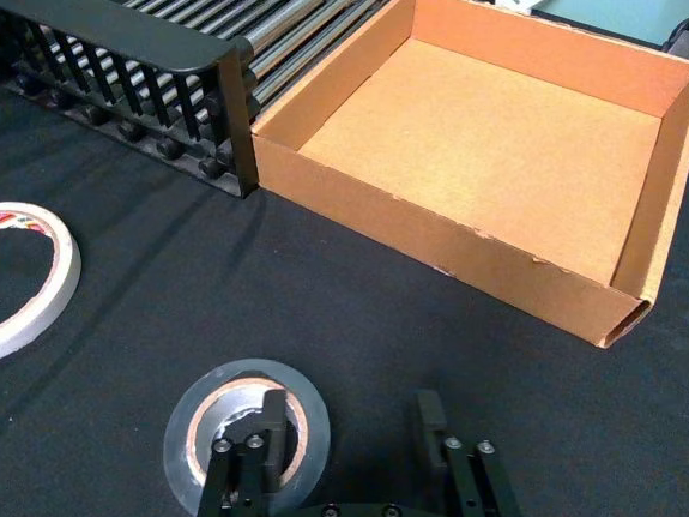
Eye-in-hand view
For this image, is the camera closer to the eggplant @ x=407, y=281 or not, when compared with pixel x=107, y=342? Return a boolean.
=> There isn't an eggplant in this view.
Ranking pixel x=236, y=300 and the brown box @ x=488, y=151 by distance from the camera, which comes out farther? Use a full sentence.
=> Of pixel x=236, y=300 and the brown box @ x=488, y=151, the more distant from the viewpoint is the brown box @ x=488, y=151.
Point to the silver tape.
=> x=206, y=421
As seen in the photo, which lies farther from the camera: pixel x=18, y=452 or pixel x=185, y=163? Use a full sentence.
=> Measured from the camera, the farther of pixel x=18, y=452 and pixel x=185, y=163 is pixel x=185, y=163.
